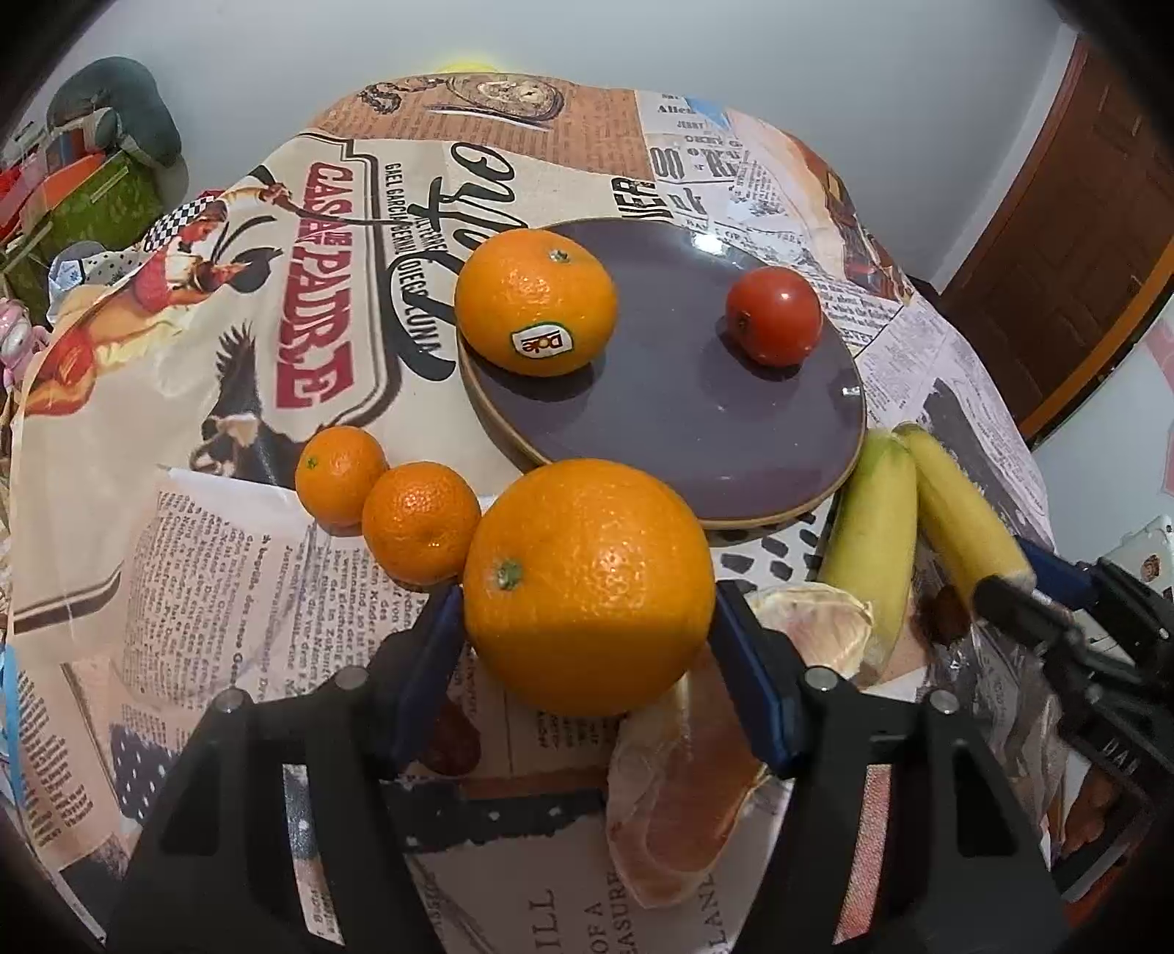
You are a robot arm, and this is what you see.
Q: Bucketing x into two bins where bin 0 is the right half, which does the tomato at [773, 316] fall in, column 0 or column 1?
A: Column 0
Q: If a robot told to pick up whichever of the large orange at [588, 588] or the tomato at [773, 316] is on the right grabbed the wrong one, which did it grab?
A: The large orange
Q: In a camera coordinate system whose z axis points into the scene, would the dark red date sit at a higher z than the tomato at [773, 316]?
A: No
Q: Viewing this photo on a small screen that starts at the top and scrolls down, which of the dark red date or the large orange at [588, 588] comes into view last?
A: The dark red date
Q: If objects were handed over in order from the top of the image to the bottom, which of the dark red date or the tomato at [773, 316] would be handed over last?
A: The dark red date
